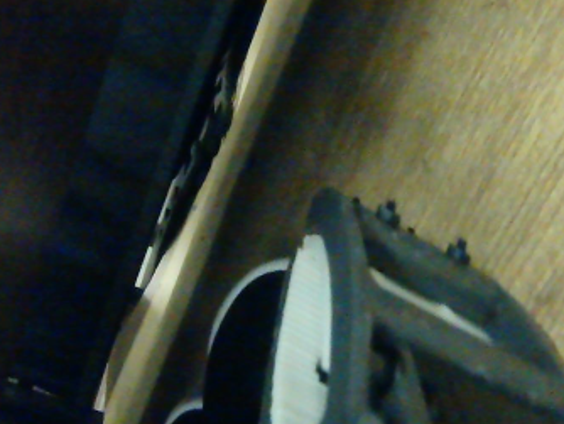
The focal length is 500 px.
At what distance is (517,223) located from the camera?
0.283ft

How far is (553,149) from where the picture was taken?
0.083 meters

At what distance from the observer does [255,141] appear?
283 mm

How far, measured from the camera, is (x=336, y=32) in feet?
0.683

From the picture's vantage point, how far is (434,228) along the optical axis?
0.350 feet

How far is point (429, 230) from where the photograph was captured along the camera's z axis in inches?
4.26

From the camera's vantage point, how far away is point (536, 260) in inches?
3.19
